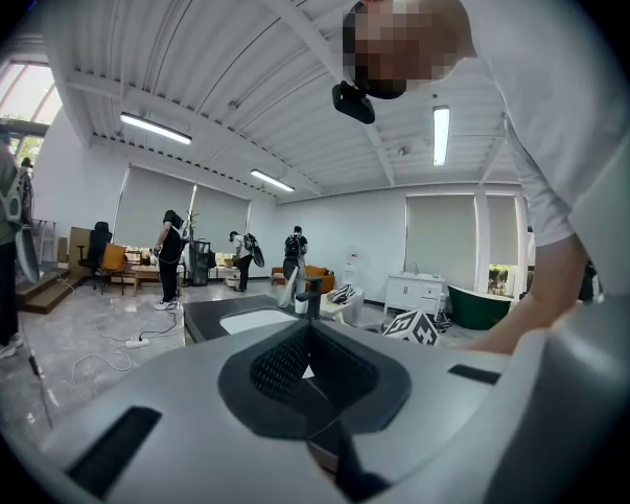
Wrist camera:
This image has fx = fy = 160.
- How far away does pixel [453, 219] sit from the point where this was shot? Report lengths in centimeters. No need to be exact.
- 271 cm
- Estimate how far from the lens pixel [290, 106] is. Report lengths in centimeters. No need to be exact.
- 157 cm
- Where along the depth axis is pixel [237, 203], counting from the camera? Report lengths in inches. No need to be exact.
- 171 in
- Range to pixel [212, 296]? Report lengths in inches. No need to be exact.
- 108 in
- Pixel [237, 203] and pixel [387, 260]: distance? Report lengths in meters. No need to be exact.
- 4.41 m
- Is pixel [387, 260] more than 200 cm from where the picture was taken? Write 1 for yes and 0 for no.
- 1
